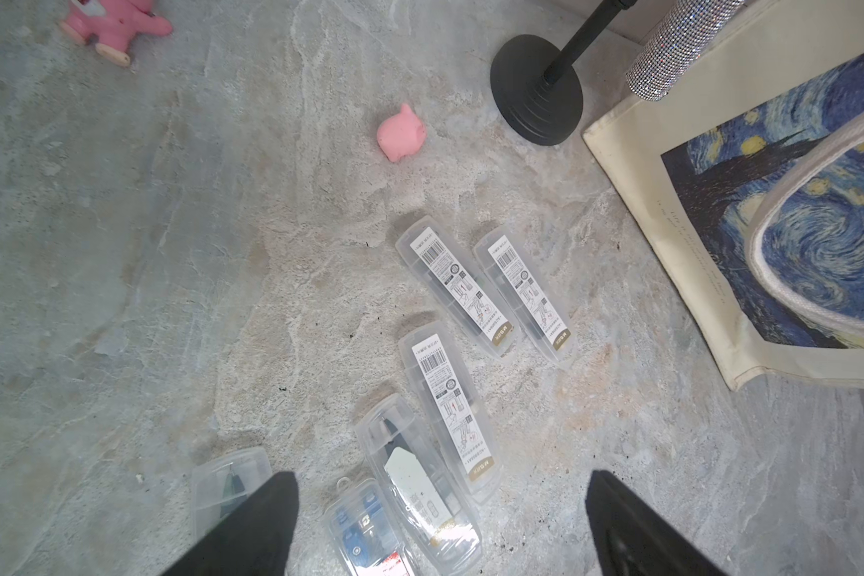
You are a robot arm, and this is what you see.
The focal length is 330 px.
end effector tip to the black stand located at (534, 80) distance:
37.3 cm
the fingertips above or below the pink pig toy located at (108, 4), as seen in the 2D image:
below
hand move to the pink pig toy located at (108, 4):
left: 21.4 cm, then up: 14.6 cm, then forward: 20.5 cm
